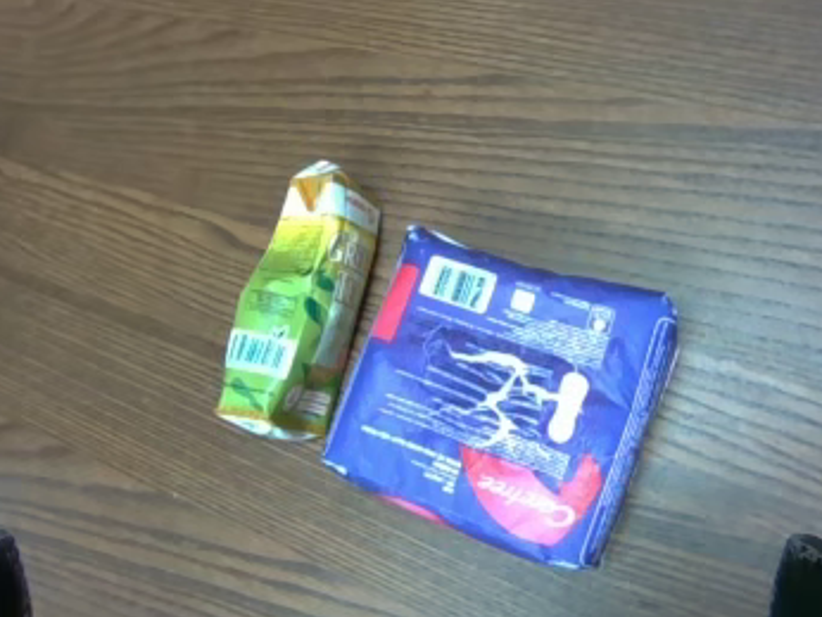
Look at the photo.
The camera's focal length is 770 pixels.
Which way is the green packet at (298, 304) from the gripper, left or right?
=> Left.
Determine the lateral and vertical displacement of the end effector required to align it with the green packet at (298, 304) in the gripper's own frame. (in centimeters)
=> 4.9 centimeters to the left, then 9.1 centimeters down.
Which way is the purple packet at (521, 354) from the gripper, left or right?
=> Right.
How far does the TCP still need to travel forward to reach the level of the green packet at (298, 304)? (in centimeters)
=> 27.0 centimeters.
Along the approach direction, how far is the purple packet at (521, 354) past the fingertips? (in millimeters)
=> 217 millimeters.
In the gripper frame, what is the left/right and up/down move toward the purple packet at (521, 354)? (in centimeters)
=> 5.3 centimeters to the right, then 8.9 centimeters down.
